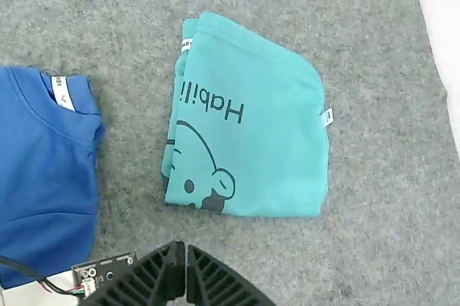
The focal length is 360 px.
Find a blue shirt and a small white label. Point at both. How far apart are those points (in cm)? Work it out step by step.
Blue shirt: pixel (23, 133), depth ~ 28.4 cm
Small white label: pixel (60, 86), depth ~ 27.6 cm
Offset across the image ~ 4.6 cm
Depth offset = 28.4 - 27.6 = 0.8 cm
Distance = sqrt(offset across the image**2 + depth offset**2) = sqrt(4.6**2 + 0.8**2) = 4.7 cm
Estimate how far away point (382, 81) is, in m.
0.414
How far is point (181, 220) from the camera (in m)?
0.320
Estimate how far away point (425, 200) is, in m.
0.410
